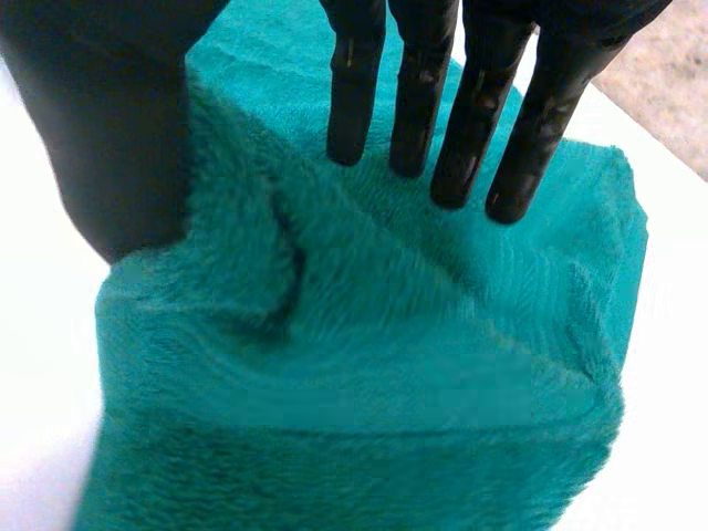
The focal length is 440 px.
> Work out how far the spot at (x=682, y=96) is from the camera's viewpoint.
48 centimetres
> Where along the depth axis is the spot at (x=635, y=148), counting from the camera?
47 centimetres
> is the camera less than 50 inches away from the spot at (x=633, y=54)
Yes
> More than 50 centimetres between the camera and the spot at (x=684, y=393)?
No
